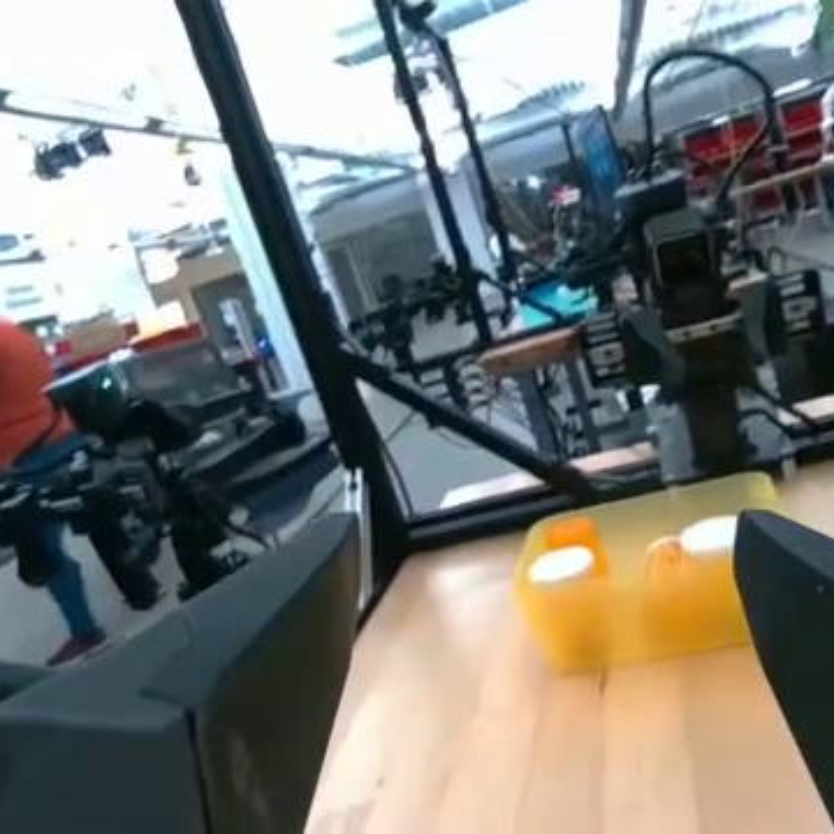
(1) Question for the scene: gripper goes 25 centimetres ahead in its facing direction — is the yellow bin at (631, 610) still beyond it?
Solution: yes
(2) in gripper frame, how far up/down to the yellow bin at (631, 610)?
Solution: 23.3 centimetres down
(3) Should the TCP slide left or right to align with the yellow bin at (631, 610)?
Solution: right
